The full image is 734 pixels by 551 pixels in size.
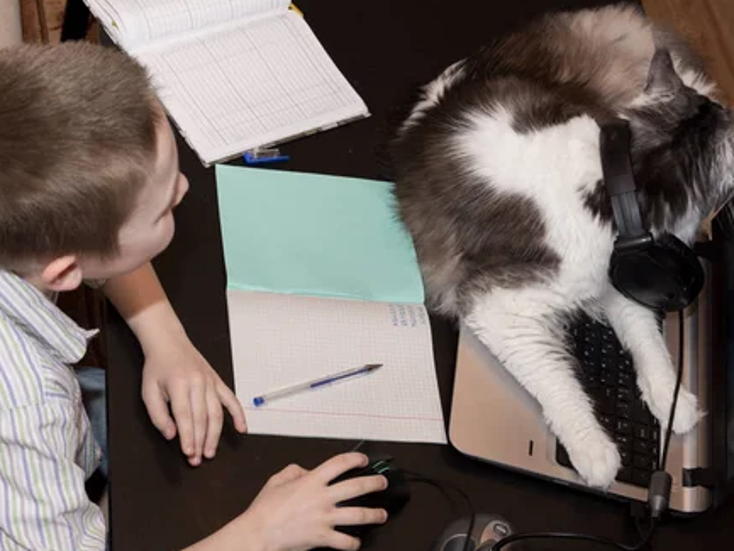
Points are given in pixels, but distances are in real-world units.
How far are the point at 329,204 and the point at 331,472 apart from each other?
41 centimetres

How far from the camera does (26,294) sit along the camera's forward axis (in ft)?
3.04

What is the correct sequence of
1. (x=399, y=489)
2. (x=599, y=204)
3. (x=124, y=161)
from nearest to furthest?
(x=124, y=161) → (x=399, y=489) → (x=599, y=204)

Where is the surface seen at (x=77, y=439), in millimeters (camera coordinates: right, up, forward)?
(-293, -166, 1005)

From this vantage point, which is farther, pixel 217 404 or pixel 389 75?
pixel 389 75

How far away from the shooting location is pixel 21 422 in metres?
0.88

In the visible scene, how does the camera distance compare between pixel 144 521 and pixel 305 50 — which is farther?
pixel 305 50

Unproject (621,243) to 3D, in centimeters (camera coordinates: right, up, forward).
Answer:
(30, 4, 119)

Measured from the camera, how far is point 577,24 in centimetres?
151

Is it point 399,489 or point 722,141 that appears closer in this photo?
point 399,489

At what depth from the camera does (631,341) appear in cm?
128

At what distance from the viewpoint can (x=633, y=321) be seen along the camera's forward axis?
4.20ft

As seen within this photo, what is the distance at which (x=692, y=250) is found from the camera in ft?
4.31

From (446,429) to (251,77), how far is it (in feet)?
1.87

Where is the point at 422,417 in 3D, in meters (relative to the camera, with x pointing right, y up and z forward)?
(0.06, -0.16, 1.16)

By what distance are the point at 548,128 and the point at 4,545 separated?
2.78 ft

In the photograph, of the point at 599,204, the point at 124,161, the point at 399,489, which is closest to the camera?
the point at 124,161

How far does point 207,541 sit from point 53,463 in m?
0.18

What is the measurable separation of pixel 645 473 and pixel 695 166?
393mm

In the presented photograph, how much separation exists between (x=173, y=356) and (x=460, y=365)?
1.13 feet

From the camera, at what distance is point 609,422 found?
1204 mm

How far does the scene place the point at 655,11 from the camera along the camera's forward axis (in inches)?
111

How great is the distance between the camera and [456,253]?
51.2 inches
